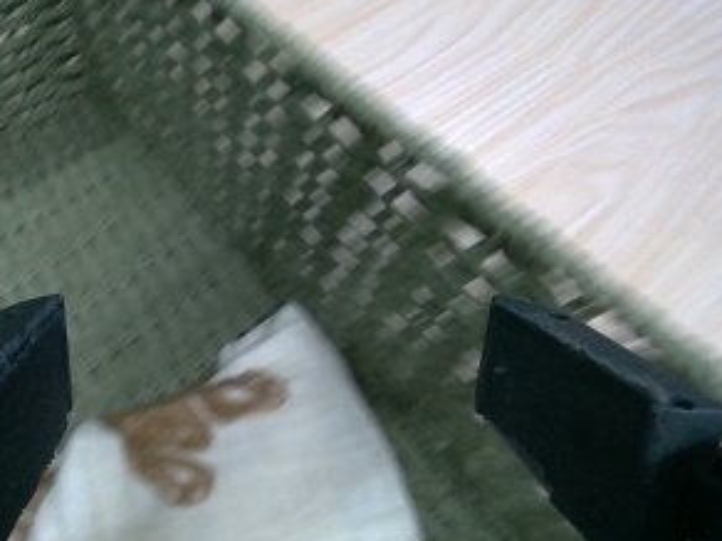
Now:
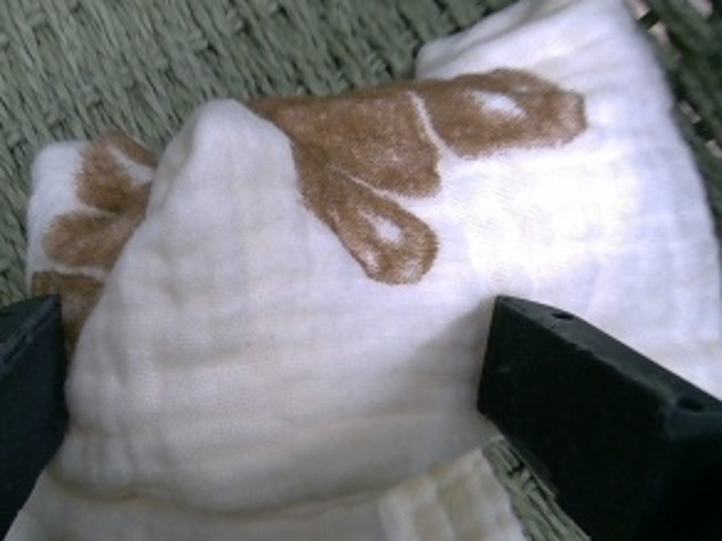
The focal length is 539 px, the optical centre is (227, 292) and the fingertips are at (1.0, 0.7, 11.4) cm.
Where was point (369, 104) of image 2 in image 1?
[168, 406]
